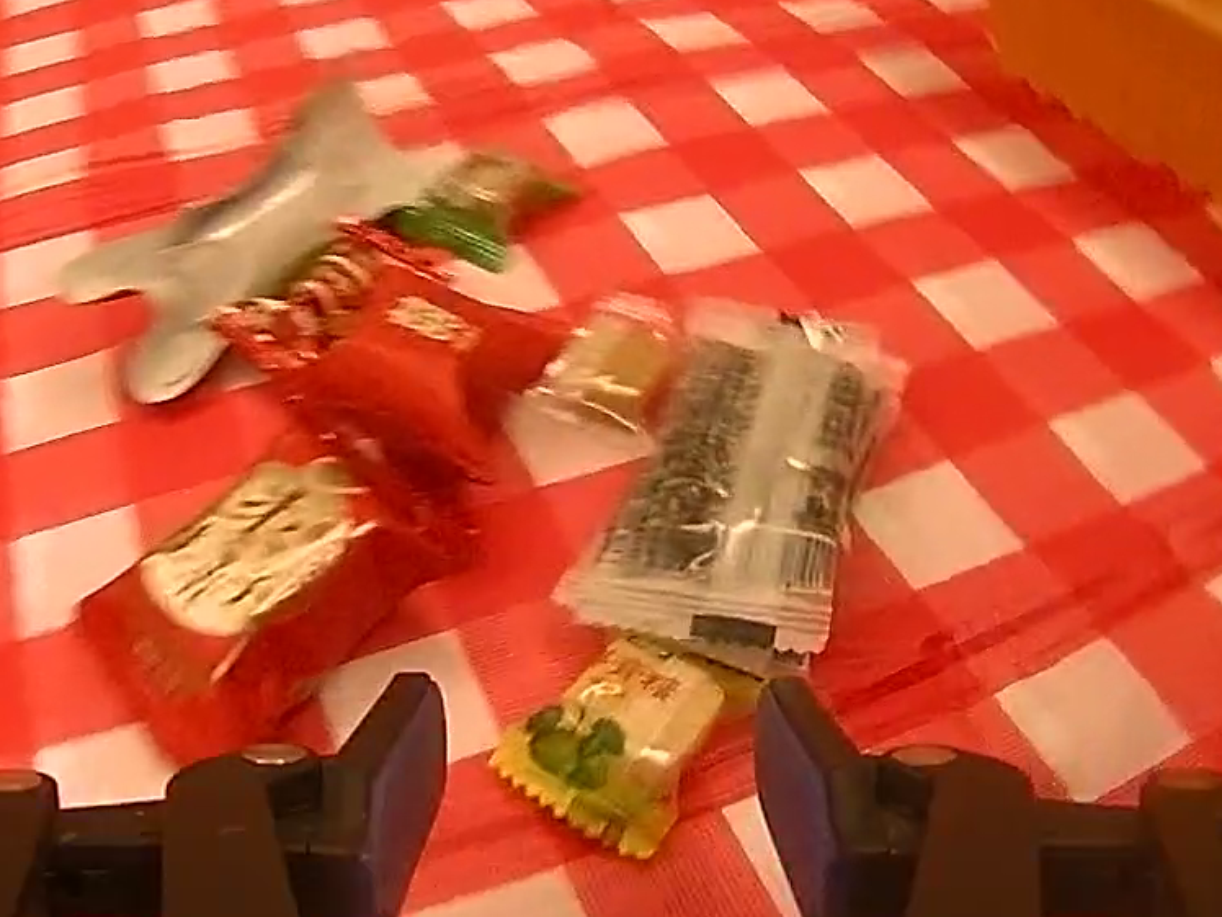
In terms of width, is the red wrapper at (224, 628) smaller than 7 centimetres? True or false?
True.
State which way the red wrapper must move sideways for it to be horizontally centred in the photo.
Right.
